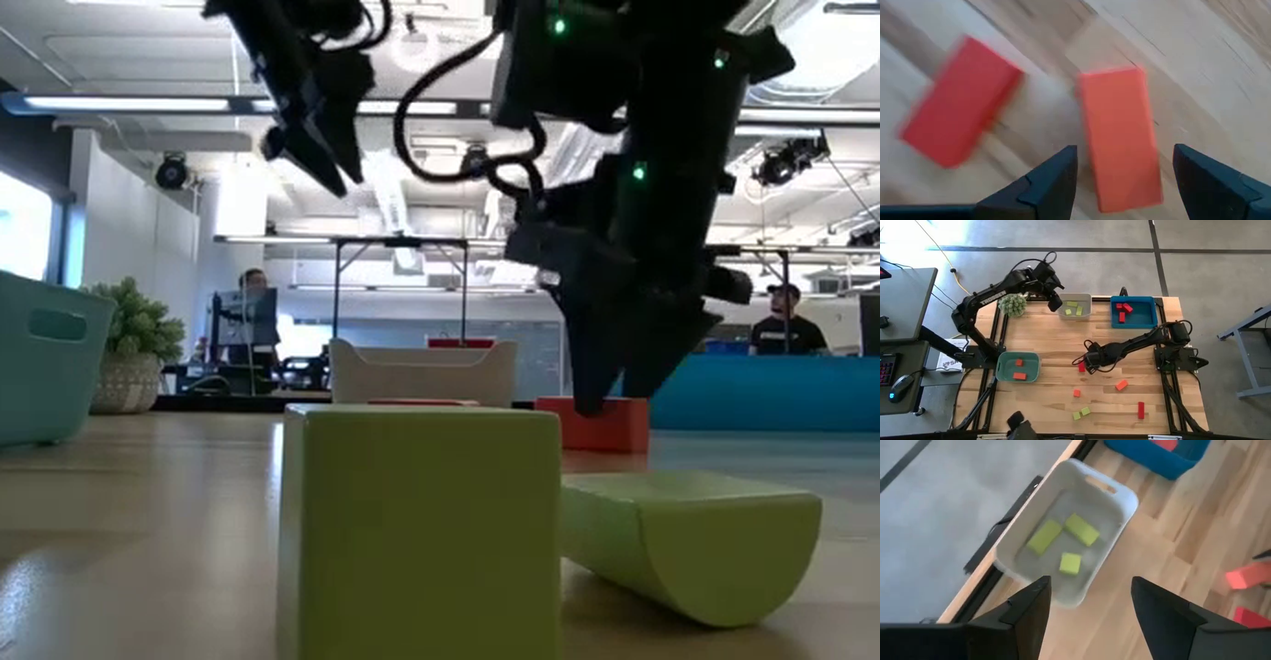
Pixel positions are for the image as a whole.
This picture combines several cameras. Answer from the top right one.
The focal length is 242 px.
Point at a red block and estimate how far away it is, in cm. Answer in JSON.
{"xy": [960, 112], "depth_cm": 11.6}
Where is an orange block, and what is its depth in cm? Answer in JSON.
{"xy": [1119, 137], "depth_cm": 10.0}
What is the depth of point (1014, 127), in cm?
13.2
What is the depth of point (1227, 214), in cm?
6.7
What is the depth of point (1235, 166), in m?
0.137
